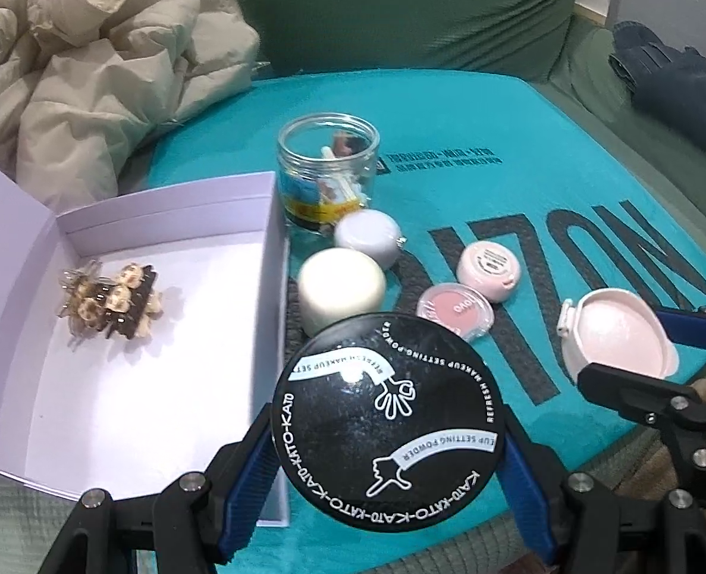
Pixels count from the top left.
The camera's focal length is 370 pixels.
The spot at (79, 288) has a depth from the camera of 21.8cm.
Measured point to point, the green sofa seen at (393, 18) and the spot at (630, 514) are 71.1cm apart.
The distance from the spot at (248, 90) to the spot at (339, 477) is 56.9cm.
